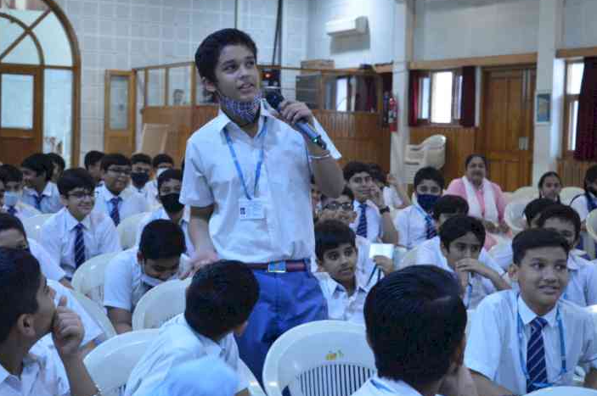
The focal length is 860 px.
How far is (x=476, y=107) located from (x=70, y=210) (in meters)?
9.06

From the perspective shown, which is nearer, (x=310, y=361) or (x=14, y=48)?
(x=310, y=361)

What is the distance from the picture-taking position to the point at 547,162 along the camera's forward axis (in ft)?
38.5

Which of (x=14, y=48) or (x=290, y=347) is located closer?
(x=290, y=347)

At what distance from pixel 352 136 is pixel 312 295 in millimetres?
11614

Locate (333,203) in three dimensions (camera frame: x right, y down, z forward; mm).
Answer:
(222, 32, 5496)

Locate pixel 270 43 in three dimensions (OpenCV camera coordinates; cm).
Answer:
(-53, -293, 1639)

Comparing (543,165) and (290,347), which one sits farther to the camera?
(543,165)

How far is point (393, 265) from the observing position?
4553 millimetres

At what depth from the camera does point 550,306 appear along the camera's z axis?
2.88m

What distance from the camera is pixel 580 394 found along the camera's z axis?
220cm

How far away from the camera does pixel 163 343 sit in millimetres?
2112

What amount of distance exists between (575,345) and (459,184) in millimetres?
5227

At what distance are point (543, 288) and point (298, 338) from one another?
2.76 feet

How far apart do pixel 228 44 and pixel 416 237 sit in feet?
12.7

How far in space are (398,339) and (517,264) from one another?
1.62 metres

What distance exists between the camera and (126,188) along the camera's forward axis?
7019 mm

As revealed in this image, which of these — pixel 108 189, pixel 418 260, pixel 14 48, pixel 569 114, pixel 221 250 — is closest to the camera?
pixel 221 250

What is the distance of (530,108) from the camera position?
12.3 metres

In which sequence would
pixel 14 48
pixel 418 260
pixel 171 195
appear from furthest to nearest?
1. pixel 14 48
2. pixel 171 195
3. pixel 418 260

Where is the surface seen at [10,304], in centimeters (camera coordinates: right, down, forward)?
(-57, 21, 172)

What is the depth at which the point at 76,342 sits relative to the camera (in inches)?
72.8

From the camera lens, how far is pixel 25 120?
15.0 metres
